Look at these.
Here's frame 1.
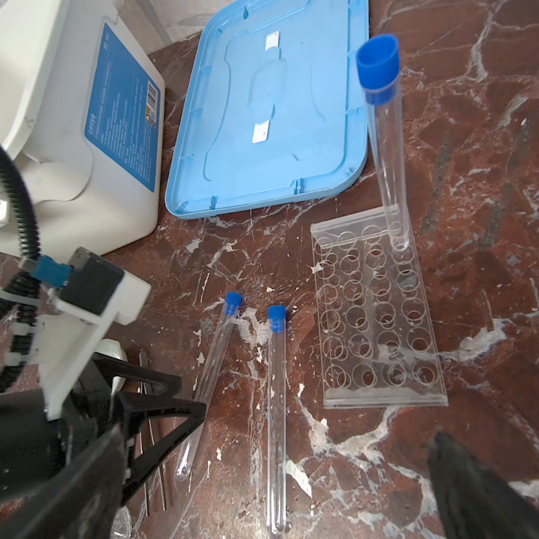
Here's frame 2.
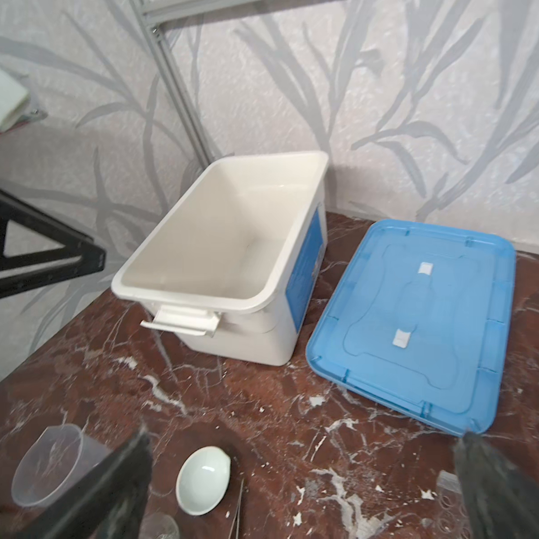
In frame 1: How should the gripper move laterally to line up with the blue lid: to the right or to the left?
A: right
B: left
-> A: right
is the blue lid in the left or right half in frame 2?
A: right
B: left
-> A: right
